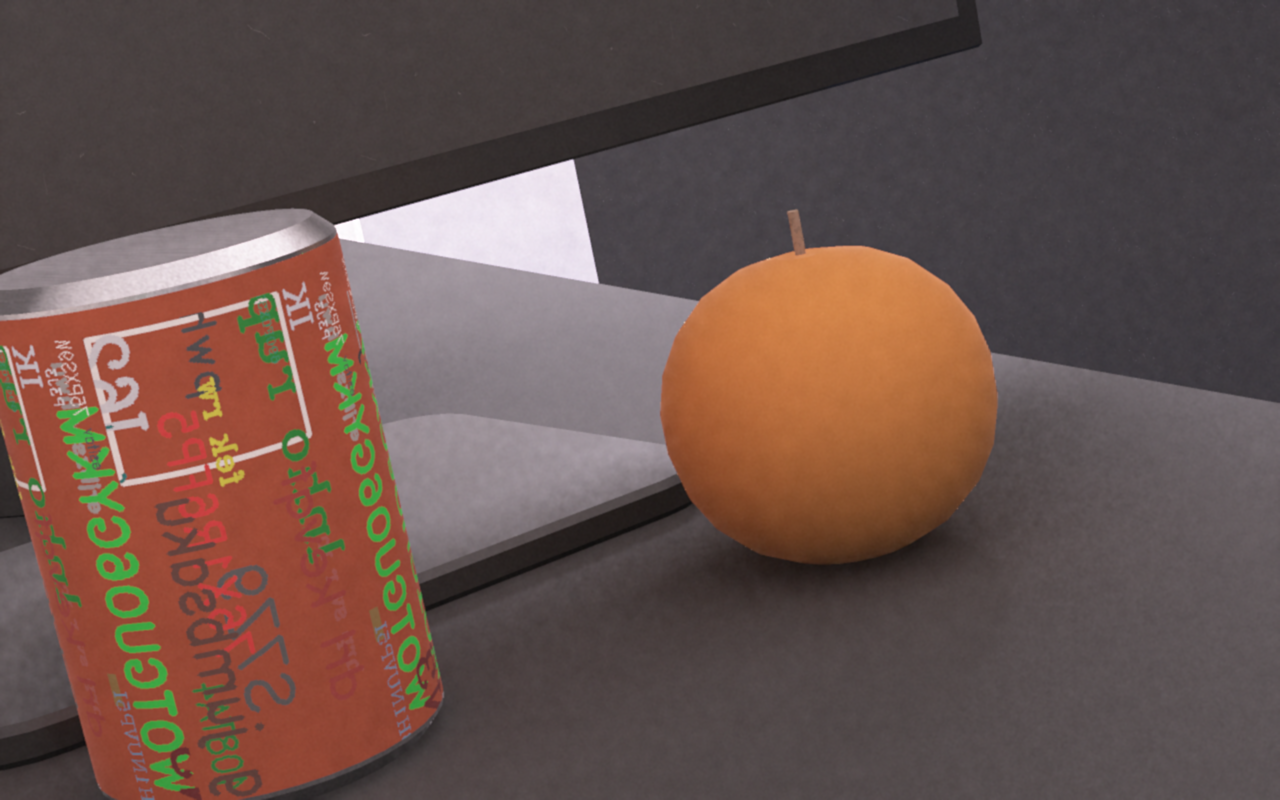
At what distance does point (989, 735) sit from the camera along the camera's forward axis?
404 millimetres

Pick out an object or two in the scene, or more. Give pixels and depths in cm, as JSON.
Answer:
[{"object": "can", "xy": [216, 510], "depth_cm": 42.2}]

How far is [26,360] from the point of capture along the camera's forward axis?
1.380ft

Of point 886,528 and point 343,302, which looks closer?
point 343,302

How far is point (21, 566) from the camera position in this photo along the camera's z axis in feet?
2.08

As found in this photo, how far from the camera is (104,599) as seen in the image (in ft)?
1.41

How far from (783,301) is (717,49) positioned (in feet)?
0.69

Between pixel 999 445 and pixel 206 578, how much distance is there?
9.66 inches

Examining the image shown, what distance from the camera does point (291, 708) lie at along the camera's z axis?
1.418 feet

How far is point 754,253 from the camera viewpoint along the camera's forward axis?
1.46 meters

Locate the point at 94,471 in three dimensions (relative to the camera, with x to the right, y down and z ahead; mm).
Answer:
(-103, 14, 421)

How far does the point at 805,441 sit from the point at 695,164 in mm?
1032

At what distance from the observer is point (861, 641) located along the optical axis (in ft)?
1.53

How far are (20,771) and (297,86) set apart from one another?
0.677 ft

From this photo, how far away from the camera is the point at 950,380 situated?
49.0cm

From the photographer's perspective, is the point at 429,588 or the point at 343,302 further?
the point at 429,588

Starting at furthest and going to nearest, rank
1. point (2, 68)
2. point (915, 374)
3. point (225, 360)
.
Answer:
point (2, 68) → point (915, 374) → point (225, 360)

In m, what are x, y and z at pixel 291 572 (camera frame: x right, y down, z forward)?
(-0.067, 0.033, 0.429)
